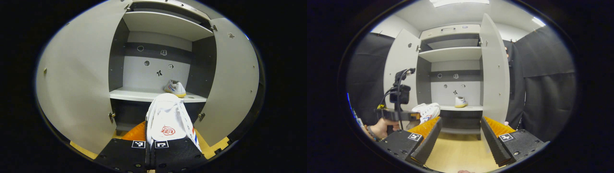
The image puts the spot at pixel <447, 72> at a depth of seven hundred fifty-one millimetres.
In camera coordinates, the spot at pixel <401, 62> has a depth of three hundred twenty-two millimetres.
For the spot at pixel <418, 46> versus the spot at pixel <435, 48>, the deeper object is the spot at pixel <435, 48>.
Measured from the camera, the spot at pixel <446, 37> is five hundred nine millimetres away.
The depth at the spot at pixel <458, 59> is six hundred ninety-four millimetres.
